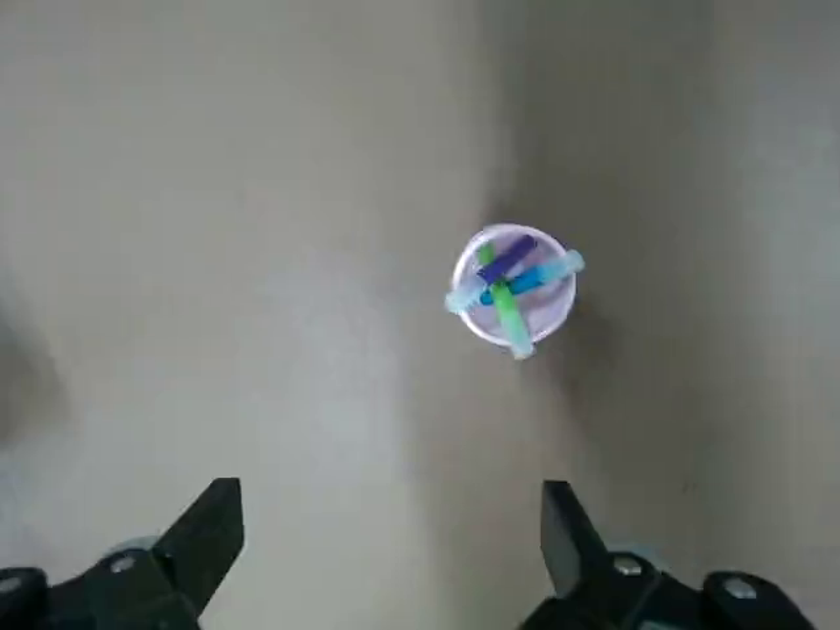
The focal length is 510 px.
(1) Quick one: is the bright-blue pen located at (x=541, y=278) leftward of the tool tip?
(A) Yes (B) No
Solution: B
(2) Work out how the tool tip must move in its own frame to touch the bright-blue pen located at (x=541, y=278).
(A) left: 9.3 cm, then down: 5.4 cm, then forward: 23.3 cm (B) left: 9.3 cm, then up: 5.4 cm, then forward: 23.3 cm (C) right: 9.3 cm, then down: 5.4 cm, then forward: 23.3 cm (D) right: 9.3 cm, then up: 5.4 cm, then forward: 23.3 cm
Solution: D
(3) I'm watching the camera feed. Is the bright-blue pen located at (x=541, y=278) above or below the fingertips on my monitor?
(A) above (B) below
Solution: A
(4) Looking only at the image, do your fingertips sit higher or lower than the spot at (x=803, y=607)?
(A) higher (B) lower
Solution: A
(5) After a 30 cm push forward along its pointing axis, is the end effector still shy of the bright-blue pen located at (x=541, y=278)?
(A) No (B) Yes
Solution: A
